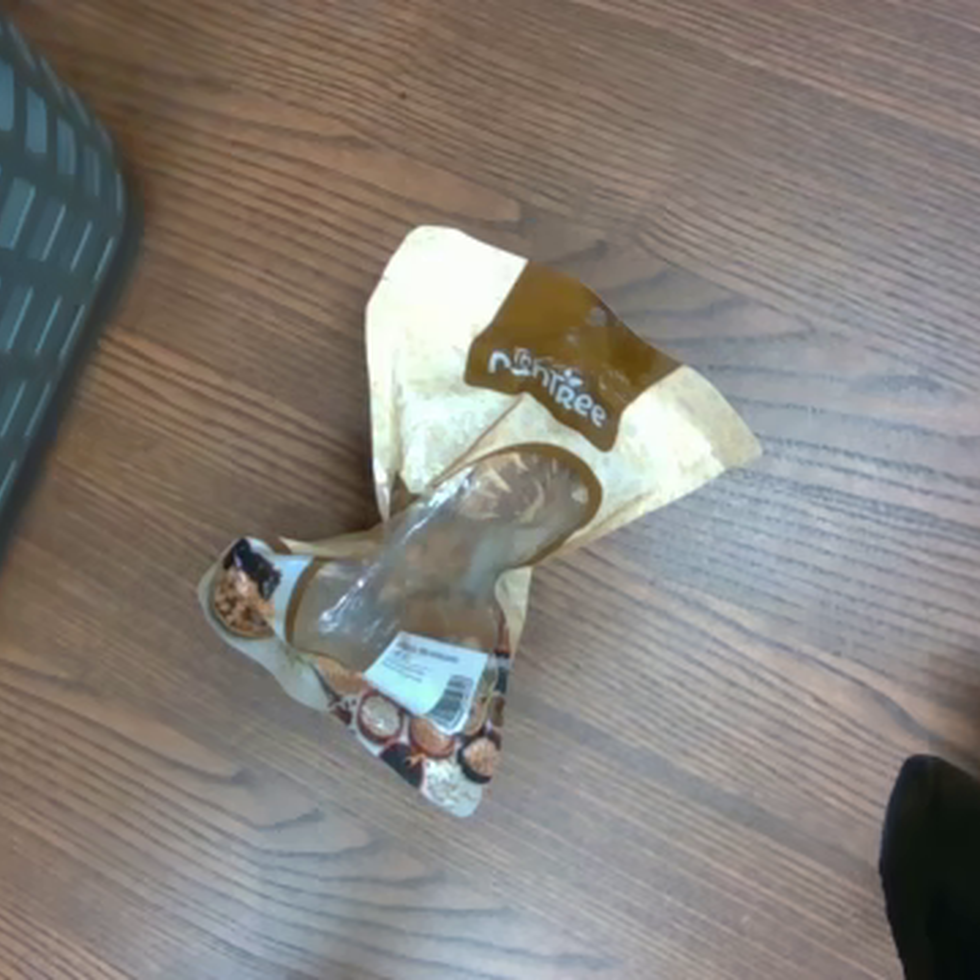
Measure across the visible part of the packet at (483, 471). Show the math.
Actual span: about 19.3 cm
Edge pixels: (304, 701), (609, 311)
Span in the image = sqrt((609 - 304)^2 + (701 - 311)^2) = 495 px
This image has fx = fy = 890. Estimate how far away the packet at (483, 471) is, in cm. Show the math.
Distance from the camera = focal length * actual span / span in the image = 890 * 19.3 / 495 = 34.7 cm
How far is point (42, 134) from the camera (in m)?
0.298
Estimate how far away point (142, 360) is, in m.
0.413
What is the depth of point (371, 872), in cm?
40.3
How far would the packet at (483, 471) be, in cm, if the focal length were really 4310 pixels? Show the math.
Distance from the camera = focal length * actual span / span in the image = 4310 * 19.3 / 495 = 168.0 cm
